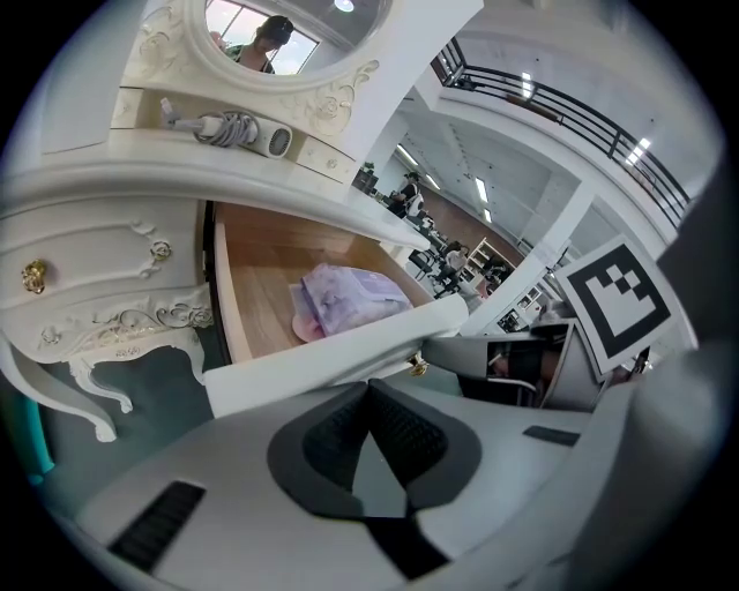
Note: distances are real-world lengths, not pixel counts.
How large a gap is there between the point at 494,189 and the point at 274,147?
15.532ft

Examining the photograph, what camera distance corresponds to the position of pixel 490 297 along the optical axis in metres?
1.76

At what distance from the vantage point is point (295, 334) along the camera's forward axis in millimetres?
201

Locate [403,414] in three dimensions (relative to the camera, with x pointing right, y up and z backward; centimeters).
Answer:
(1.8, -6.0, -7.2)

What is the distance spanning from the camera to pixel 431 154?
141.68 inches

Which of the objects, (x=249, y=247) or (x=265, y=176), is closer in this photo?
(x=265, y=176)

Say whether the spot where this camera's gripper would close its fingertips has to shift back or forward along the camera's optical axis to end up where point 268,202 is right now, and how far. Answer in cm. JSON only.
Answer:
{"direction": "forward", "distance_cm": 4.5}

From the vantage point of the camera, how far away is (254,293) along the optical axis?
0.674ft

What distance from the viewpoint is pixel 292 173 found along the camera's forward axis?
23.8 centimetres

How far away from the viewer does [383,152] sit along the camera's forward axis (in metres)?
3.35

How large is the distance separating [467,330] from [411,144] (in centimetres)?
474.7

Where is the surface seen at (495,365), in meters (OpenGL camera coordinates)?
(0.093, -0.054, -0.103)

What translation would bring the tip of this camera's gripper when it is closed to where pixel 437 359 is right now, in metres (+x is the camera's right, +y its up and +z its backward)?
(0.054, -0.008, -0.033)

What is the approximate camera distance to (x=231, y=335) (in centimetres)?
8.8

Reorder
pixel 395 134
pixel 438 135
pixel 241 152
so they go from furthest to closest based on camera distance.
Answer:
pixel 395 134
pixel 438 135
pixel 241 152

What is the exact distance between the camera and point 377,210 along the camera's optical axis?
0.38m

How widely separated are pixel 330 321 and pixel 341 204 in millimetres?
151

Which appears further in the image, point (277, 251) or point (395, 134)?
point (395, 134)

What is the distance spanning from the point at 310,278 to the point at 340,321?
0.271ft

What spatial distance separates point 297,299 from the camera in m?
0.24

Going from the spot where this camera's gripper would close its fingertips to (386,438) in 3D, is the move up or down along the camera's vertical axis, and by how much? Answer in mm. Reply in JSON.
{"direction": "down", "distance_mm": 30}

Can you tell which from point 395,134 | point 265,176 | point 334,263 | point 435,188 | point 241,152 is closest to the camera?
point 265,176

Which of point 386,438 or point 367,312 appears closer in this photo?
point 386,438

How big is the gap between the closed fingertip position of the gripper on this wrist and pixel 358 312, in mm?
82

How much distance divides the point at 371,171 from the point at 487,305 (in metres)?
3.55

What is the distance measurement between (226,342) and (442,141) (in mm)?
4481

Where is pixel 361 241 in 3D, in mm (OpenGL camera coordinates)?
(-12, 113, -394)
